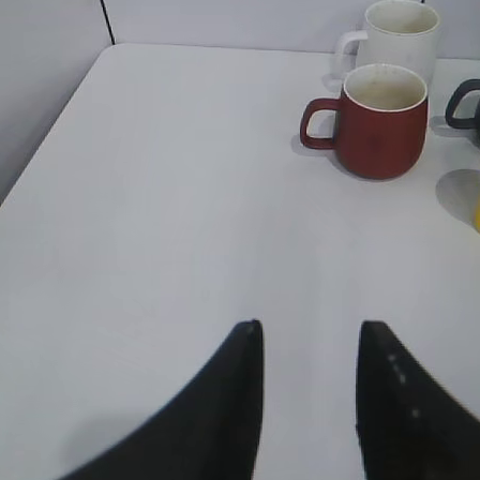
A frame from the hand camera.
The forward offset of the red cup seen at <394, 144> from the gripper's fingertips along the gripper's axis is 36.3 centimeters.
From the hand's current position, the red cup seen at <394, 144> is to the right.
